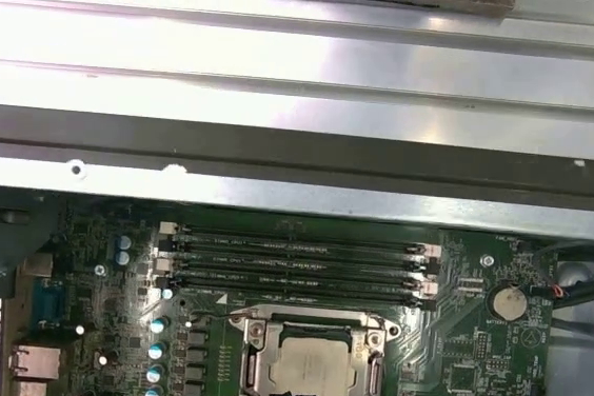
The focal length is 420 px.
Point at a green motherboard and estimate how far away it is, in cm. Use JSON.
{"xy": [157, 294], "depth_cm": 25.1}
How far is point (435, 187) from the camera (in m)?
0.100
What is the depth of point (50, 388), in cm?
22.8
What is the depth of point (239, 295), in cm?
25.2
